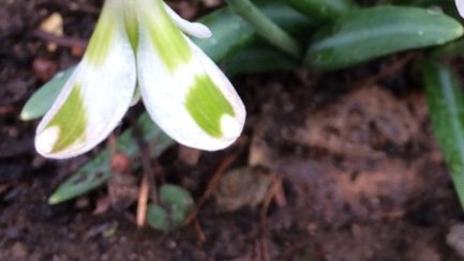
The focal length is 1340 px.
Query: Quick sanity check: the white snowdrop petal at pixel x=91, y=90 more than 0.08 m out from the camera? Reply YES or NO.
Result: YES
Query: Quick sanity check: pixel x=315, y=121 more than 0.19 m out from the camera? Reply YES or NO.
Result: YES
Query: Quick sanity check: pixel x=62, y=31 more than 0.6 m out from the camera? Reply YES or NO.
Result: NO
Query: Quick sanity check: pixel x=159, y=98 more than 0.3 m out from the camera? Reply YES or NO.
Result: NO
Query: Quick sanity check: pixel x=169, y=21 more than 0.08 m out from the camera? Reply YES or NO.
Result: YES
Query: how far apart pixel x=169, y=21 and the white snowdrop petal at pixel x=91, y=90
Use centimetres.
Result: Around 1.4 cm
